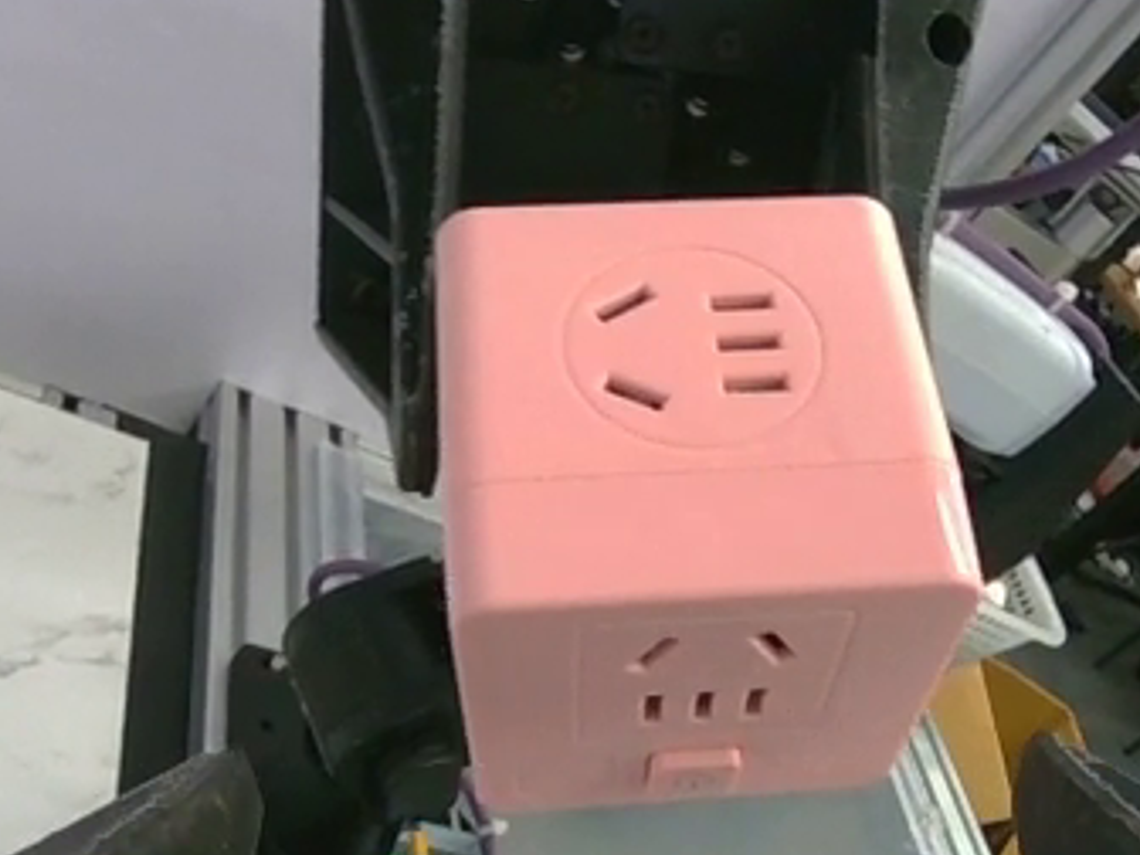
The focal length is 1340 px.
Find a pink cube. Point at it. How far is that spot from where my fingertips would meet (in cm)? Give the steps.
Where the fingertips would meet: pixel (629, 772), depth ≈ 14.9 cm
Pink cube: pixel (710, 564), depth ≈ 14.0 cm
Forward = object depth - fingertip depth = 14.0 - 14.9 = -0.9 cm
Right of the fingertips ≈ 0.9 cm
Down from the fingertips ≈ -2.3 cm
Distance = sqrt(forward^2 + right^2 + down^2) = sqrt((-0.9)^2 + 0.9^2 + (-2.3)^2) = 2.6 cm
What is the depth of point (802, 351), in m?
0.154
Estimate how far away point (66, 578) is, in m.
0.618
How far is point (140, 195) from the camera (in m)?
0.689
